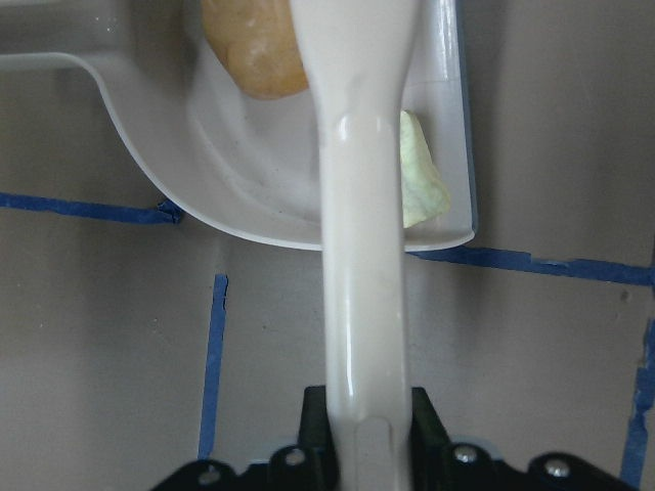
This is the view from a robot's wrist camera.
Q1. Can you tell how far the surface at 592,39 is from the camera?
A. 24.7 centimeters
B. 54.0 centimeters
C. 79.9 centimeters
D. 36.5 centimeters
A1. A

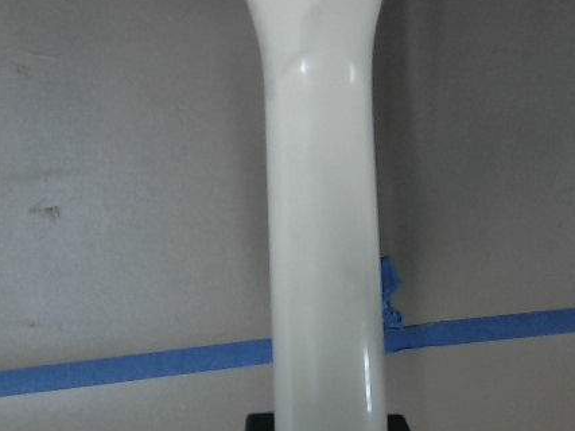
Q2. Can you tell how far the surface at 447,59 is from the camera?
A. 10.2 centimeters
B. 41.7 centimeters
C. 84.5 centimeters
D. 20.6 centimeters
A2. D

